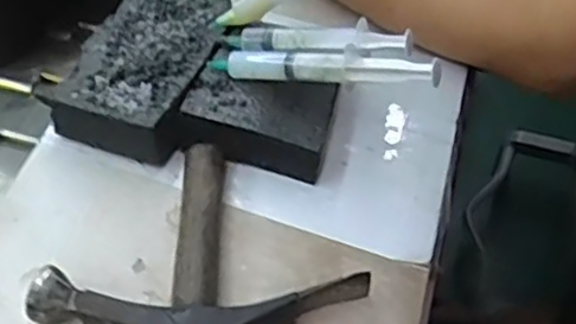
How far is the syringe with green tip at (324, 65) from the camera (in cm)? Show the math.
Opposite edges: (210, 65), (440, 70)
Real size: about 13.5 cm
Size in pixels = sqrt((440 - 210)^2 + (70 - 65)^2) = 230 px
Focal length: about 750 px
Depth = focal length * real size / size in pixels = 750 * 13.5 / 230 = 44.0 cm
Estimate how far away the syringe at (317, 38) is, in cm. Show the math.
Opposite edges: (224, 36), (413, 42)
Real size: about 11.5 cm
Size in pixels = sqrt((413 - 224)^2 + (42 - 36)^2) = 189 px
Depth = focal length * real size / size in pixels = 750 * 11.5 / 189 = 45.6 cm
